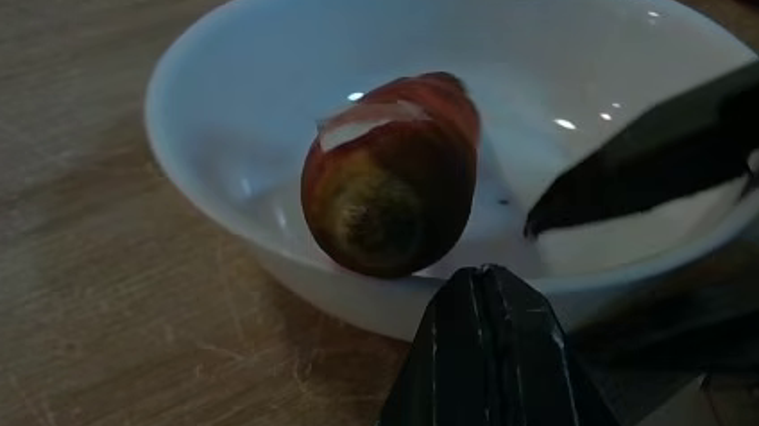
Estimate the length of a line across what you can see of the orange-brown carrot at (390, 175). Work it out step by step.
Actual size ≈ 3.1 cm
Endpoints: (301, 175), (477, 175)
Size in pixels = 477 − 301 = 176 px
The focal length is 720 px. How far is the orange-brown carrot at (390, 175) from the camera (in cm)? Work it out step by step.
Distance from the camera = focal length × actual size / size in pixels = 720 × 3.1 / 176 = 12.7 cm
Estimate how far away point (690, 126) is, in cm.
15.2
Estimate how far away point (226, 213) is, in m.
0.134
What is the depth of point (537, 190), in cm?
21.3
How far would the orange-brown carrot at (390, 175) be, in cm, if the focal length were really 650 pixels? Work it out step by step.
Distance from the camera = focal length × actual size / size in pixels = 650 × 3.1 / 176 = 11.4 cm
